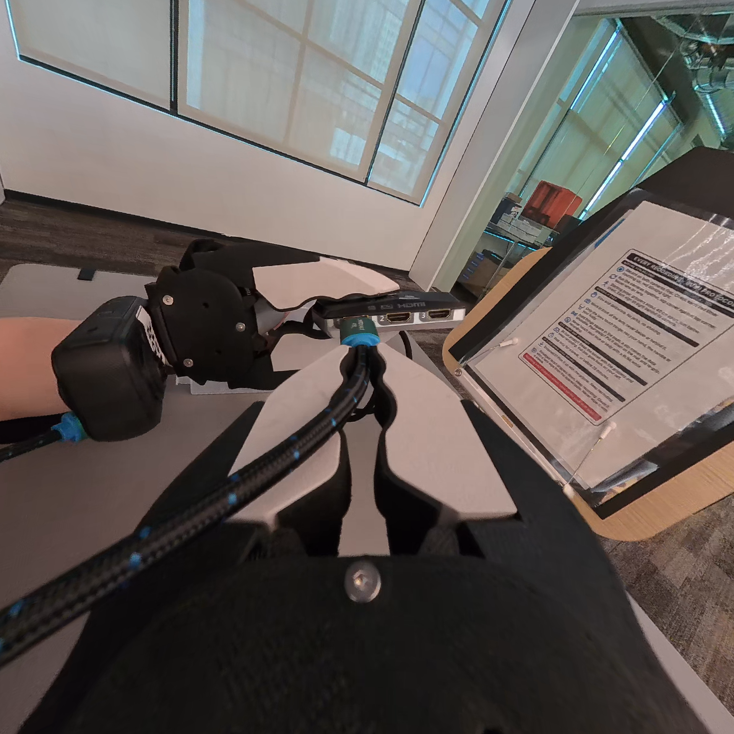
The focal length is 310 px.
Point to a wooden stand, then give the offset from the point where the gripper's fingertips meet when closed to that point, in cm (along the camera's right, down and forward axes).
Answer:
(647,512), offset (28.6, 15.5, 16.7)

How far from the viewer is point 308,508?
0.067 metres

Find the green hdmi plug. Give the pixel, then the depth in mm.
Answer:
(355, 327), 157 mm

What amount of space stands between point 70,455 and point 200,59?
274.0 cm

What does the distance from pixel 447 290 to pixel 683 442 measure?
3.665 m

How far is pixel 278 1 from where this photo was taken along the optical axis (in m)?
1.959

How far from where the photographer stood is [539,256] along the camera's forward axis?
1.482ft

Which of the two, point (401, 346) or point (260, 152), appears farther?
point (260, 152)

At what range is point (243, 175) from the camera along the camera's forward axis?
242.2cm

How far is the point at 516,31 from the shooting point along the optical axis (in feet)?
8.450

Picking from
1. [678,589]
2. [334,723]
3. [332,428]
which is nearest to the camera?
[334,723]

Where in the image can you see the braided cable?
(238, 476)

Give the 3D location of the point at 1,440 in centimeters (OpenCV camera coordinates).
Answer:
(-36.8, 7.4, 31.0)

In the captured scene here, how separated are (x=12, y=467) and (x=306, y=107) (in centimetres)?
294.9

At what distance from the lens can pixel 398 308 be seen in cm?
19.0

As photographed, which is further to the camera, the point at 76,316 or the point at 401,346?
the point at 401,346

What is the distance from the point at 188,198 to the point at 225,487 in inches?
116.70

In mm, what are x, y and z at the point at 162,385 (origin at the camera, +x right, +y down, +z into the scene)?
(-100, 9, 150)

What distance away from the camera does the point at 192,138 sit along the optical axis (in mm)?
2150

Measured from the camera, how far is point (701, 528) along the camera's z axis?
6.246ft
